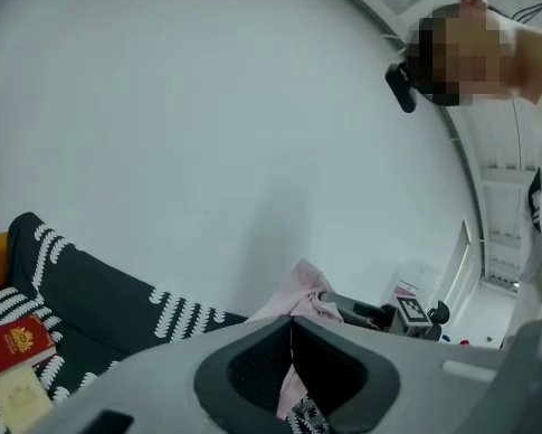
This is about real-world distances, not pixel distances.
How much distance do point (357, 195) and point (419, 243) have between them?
33.79 inches

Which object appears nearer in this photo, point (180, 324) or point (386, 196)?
point (180, 324)

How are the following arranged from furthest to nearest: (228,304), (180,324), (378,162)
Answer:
(378,162) > (228,304) > (180,324)

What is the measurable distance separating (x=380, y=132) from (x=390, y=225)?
1.900ft

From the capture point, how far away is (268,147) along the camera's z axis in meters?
0.672

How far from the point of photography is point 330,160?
0.753m

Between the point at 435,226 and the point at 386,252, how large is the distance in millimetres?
777

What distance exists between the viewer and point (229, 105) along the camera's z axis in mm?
609

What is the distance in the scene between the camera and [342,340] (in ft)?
0.213

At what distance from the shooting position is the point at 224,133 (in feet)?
2.029

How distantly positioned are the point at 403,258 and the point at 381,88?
1.201 m

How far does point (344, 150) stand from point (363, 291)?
2.822 feet

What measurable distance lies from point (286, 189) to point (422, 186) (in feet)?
3.737

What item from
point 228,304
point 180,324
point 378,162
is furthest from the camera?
point 378,162

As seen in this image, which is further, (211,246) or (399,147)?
(399,147)

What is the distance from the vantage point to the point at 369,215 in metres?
0.856

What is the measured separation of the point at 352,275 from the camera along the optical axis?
873mm

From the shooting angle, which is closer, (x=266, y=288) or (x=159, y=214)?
(x=159, y=214)

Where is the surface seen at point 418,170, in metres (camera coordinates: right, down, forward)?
(1.074, -0.374, 0.968)

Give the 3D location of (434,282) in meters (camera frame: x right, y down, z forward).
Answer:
(1.045, 0.404, 0.744)

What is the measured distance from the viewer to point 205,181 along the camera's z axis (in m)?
0.620

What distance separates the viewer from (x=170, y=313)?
21.79 inches

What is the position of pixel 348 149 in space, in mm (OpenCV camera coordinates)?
(381, -350, 777)
